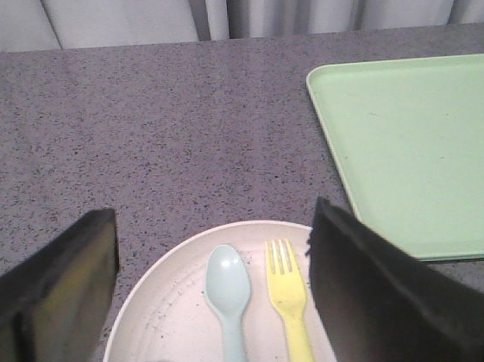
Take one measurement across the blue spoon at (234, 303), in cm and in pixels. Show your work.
Actual size ≈ 2.7 cm
Opposite edges: (209, 303), (248, 303)
Size in the image = 248 − 209 = 39 px
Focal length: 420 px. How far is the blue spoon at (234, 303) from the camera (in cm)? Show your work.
Depth = focal length × actual size ÷ size in the image = 420 × 2.7 ÷ 39 = 29.1 cm
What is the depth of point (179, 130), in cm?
45.3
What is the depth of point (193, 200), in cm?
37.9
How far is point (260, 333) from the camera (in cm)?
28.9
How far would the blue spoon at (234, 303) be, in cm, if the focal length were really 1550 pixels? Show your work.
Depth = focal length × actual size ÷ size in the image = 1550 × 2.7 ÷ 39 = 107.3 cm
